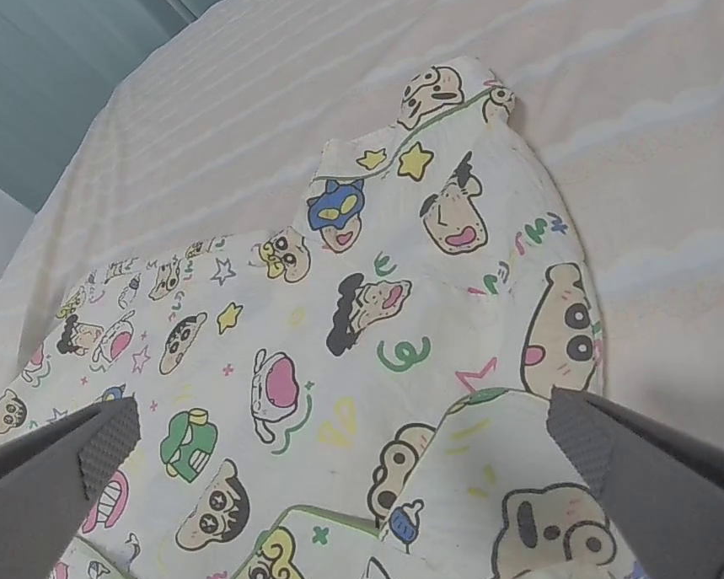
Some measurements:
Q: How far back from pixel <541, 201> is pixel <48, 19> along the optical axis in centimeters?
A: Approx. 98cm
Q: Which is more close to camera, pixel <264, 5> or pixel <264, 372>?
A: Pixel <264, 372>
Q: I want to know how far pixel <264, 372> is from pixel <434, 453>. I need it in centimeters.
A: Approx. 12cm
Q: In terms of depth, which comes first from the camera: pixel <131, 311> or pixel <434, 453>?
A: Pixel <434, 453>
Q: Does pixel <57, 224> lie beyond 100cm of the camera?
A: No
